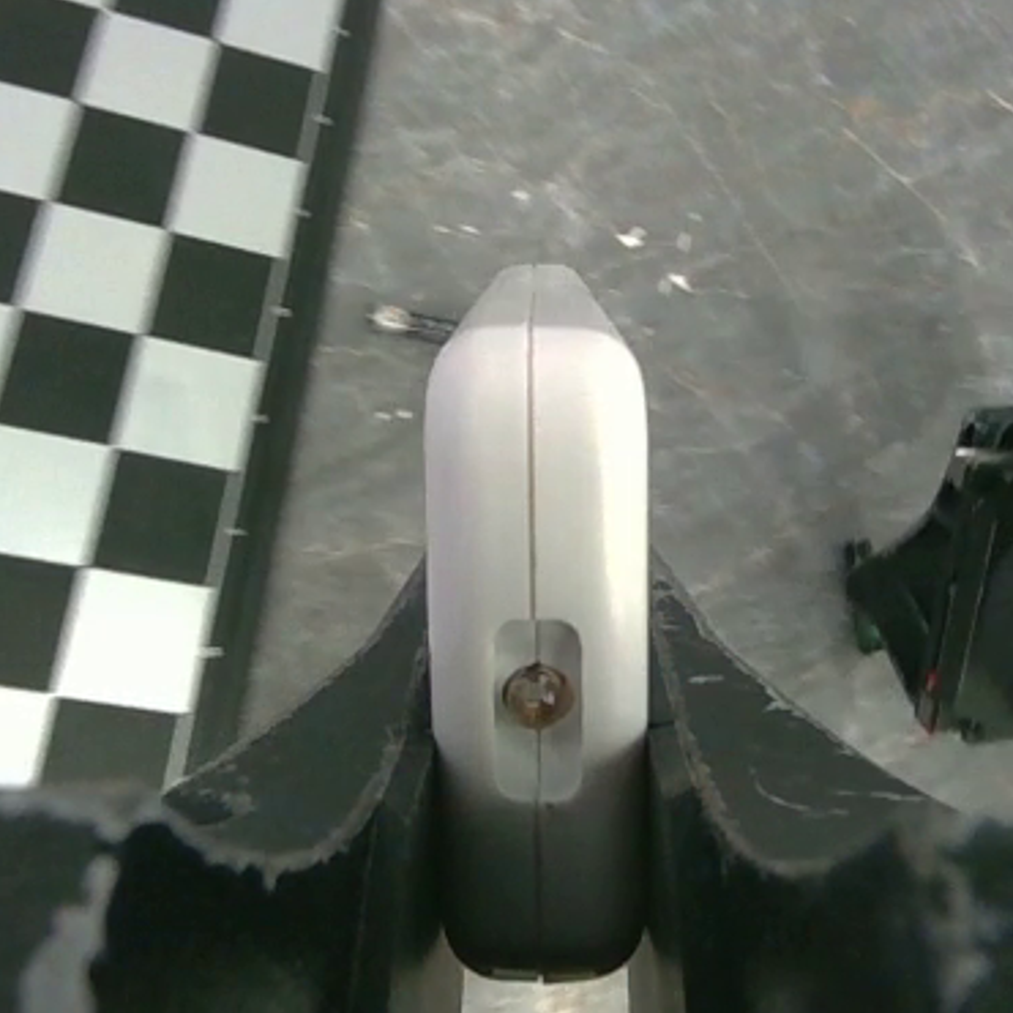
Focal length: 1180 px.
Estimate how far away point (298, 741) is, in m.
0.09
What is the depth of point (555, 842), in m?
0.09
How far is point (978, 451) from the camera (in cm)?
33.6
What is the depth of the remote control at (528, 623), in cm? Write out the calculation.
Physical size ~ 1.7 cm
Edges: (427, 623), (648, 623)
Apparent size = 648 - 427 = 221 px
Distance from the camera = focal length * physical size / apparent size = 1180 * 1.7 / 221 = 9.1 cm
